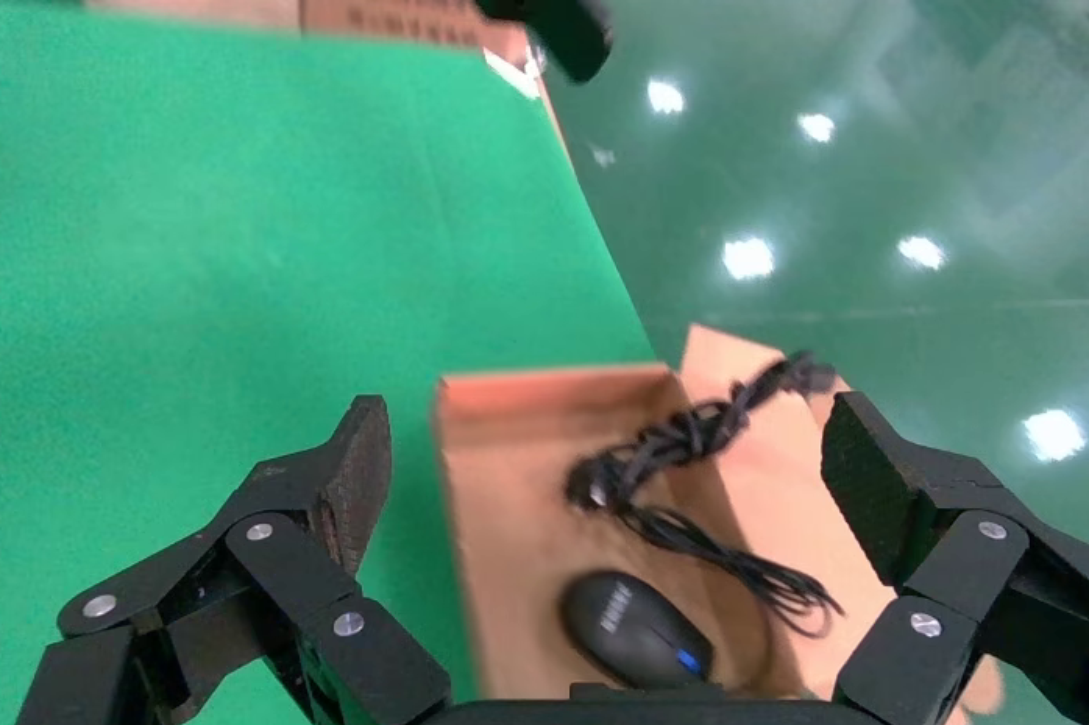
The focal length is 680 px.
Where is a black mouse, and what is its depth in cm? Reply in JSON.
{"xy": [629, 630], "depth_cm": 41.1}
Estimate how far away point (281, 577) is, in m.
0.089
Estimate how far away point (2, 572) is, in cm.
35.0
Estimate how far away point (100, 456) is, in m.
0.397
